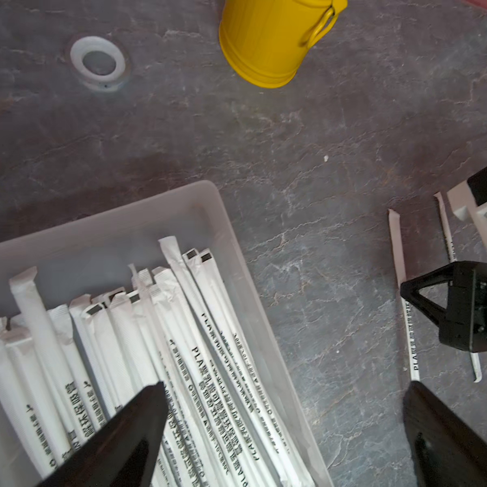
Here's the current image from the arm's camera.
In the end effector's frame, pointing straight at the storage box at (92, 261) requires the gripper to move down.
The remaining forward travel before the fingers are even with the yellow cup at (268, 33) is 232 millimeters.
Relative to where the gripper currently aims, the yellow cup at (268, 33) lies 13 millimeters left and 133 millimeters up.
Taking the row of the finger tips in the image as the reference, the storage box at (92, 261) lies above it.
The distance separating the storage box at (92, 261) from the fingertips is 198 millimeters.
